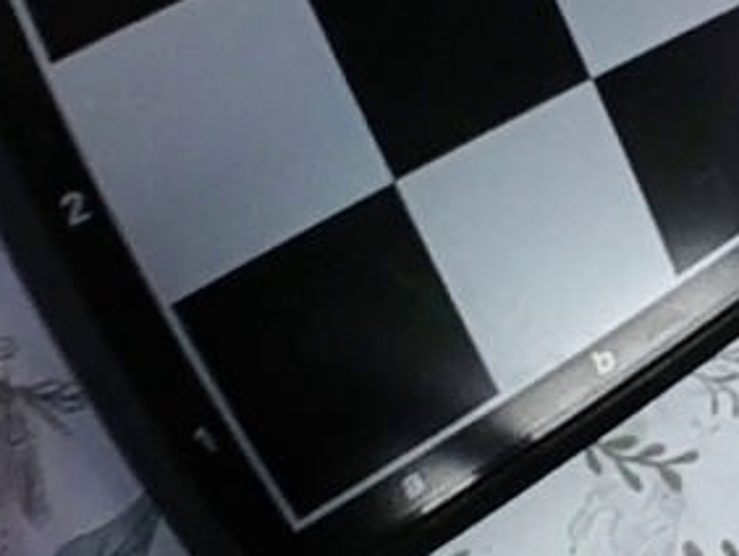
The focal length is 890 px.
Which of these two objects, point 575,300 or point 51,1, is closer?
point 51,1

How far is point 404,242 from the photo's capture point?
11.3 cm

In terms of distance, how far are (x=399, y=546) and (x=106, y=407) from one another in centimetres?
4.2

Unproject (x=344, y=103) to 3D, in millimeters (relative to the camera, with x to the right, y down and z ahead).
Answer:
(-3, -21, 109)

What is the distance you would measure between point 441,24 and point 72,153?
0.160 ft

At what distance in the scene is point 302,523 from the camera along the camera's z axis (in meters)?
0.11

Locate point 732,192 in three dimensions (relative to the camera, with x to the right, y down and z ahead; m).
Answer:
(0.054, -0.013, 0.126)

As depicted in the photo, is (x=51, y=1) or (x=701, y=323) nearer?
(x=51, y=1)

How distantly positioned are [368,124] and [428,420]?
0.127 feet

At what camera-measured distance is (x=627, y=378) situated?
0.405 feet

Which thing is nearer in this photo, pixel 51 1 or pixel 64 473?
pixel 51 1

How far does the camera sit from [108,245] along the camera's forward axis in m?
0.10

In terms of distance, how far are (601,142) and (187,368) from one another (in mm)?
62

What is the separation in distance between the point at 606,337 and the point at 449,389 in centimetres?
2.4

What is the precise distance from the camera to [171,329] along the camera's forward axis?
4.18 inches

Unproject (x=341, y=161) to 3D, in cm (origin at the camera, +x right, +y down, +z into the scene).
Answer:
(-0.3, -1.4, 11.0)

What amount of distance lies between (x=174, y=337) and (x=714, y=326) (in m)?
0.08

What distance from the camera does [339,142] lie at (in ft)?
0.36

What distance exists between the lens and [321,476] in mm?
113

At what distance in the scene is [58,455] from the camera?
11.9 cm

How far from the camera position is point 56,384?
4.66 inches
